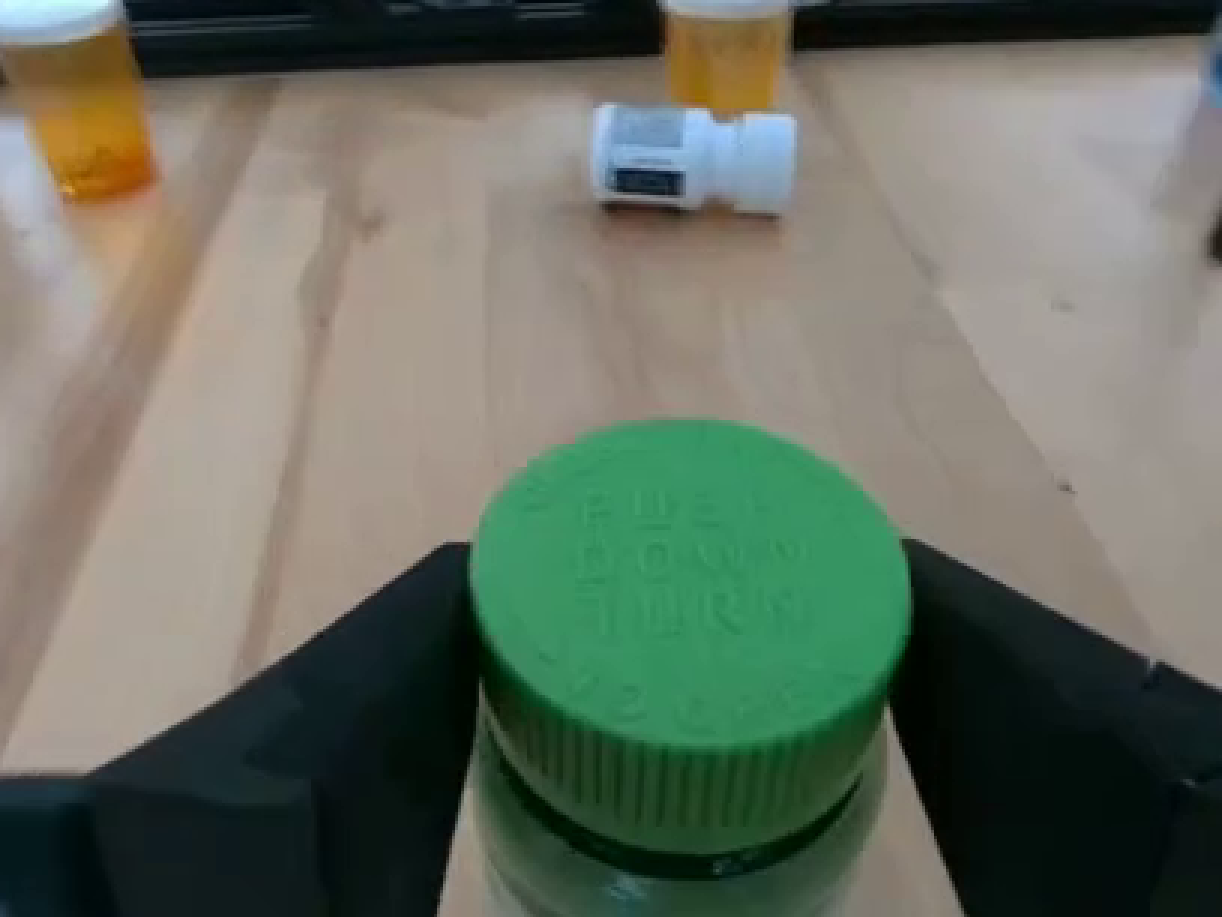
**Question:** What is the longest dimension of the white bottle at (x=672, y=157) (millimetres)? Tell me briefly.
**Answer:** Roughly 68 millimeters.

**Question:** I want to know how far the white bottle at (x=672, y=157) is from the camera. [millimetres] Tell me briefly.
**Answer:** The white bottle at (x=672, y=157) sits about 323 millimeters away.

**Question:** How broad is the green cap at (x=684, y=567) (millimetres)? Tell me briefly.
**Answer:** 38 millimeters

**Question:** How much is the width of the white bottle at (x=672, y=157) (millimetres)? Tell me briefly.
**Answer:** My estimate is 32 millimeters.

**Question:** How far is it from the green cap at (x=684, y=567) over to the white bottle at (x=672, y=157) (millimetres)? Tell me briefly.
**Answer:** ~251 millimeters

